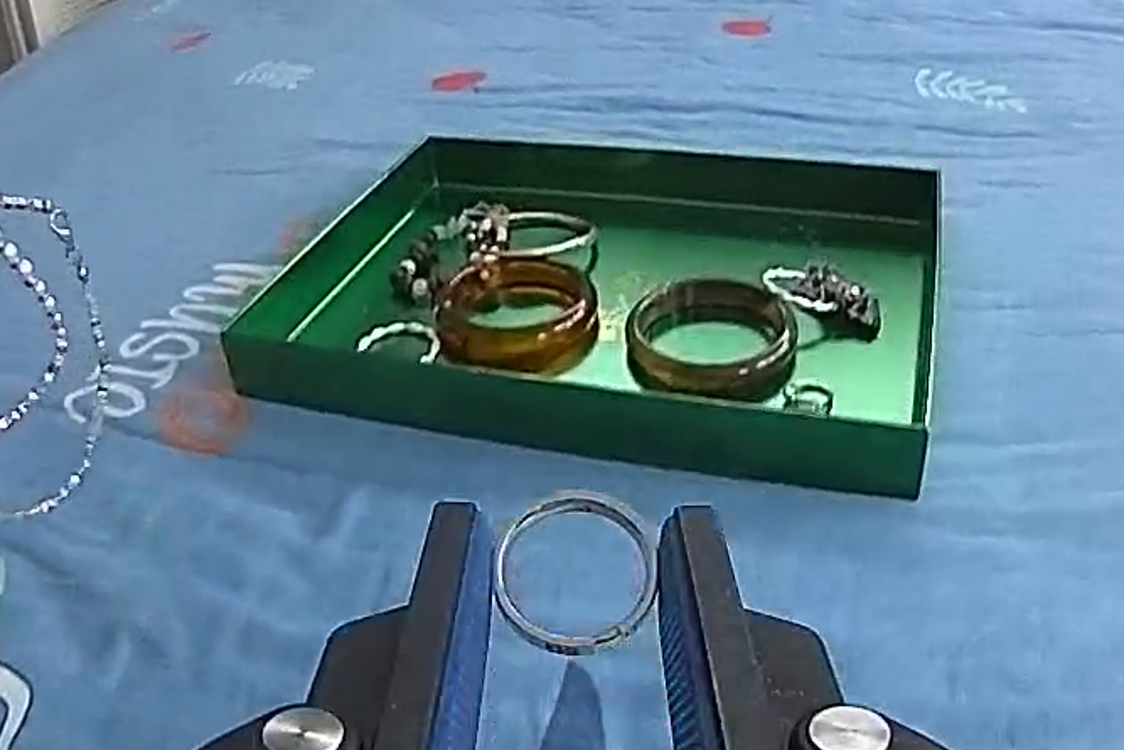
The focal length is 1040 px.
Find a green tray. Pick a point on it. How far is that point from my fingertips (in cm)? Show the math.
Where the fingertips would meet: at (584, 548), depth ≈ 12.9 cm
Green tray: at (551, 412), depth ≈ 40.2 cm
Forward = object depth - fingertip depth = 40.2 - 12.9 = 27.3 cm
Right of the fingertips ≈ -1.0 cm
Down from the fingertips ≈ 2.2 cm
Distance = √(forward² + right² + down²) = √(27.3² + (-1.0)² + 2.2²) = 27.4 cm
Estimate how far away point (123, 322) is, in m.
0.53
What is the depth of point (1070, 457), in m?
0.37
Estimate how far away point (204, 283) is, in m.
0.56
